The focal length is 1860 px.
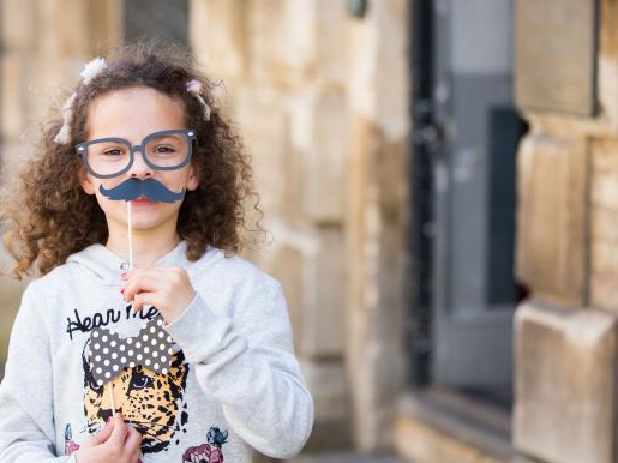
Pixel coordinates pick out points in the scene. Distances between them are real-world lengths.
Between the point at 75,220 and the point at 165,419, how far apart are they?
0.46 meters

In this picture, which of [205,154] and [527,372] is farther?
[527,372]

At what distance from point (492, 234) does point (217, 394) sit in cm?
473

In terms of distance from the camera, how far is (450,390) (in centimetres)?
749

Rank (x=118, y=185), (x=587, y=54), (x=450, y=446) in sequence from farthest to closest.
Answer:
(x=450, y=446) → (x=587, y=54) → (x=118, y=185)

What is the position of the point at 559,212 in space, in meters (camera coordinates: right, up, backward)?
(0.77, 0.06, -5.74)

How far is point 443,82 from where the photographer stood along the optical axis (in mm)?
7427

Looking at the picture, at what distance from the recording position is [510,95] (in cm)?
749

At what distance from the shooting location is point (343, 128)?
25.8 feet

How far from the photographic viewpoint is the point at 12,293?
36.6 ft

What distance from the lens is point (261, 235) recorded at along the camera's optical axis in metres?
7.90

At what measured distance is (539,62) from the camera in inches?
227

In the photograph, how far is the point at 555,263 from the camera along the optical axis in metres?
5.78

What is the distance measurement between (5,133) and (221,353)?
29.8 feet

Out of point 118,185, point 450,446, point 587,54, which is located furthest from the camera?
point 450,446

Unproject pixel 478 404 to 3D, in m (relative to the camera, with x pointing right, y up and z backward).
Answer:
(0.66, -0.67, -7.24)

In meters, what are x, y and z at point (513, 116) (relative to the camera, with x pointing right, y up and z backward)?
(0.83, 0.47, -7.58)

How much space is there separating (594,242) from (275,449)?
2.79 meters

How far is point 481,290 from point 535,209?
1.73m

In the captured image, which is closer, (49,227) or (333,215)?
(49,227)

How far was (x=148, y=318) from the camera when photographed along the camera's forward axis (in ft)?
10.1

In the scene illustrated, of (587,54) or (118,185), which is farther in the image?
(587,54)

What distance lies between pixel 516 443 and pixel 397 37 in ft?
6.62
